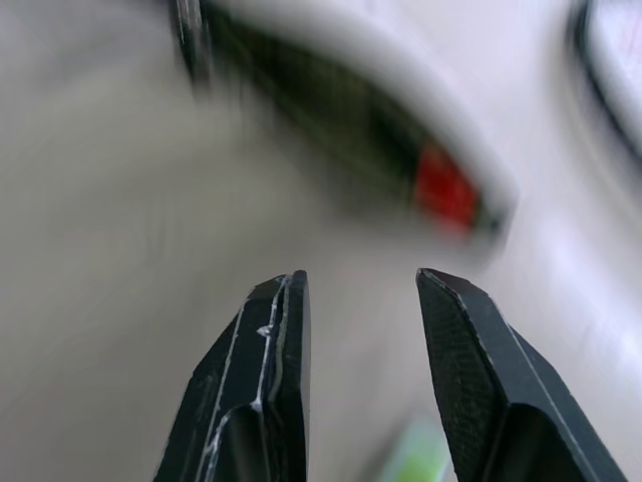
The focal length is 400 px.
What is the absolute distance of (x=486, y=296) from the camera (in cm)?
7.5

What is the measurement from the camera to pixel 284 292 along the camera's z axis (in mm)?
79

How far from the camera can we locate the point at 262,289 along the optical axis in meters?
0.08

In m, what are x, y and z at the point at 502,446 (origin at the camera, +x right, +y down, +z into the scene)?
(0.029, 0.032, 0.061)

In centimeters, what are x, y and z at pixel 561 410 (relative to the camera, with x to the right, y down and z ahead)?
(3.6, 2.5, 5.7)

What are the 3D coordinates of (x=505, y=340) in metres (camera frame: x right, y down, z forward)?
(0.031, 0.016, 0.065)

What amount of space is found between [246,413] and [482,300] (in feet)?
0.15

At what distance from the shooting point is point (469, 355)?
66 millimetres

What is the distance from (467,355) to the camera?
67 millimetres

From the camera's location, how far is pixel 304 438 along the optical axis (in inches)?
2.52

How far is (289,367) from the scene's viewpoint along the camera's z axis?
0.06 meters

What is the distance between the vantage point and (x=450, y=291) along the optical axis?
7.7cm

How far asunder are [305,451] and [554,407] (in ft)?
0.13

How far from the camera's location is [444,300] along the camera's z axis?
0.08 m
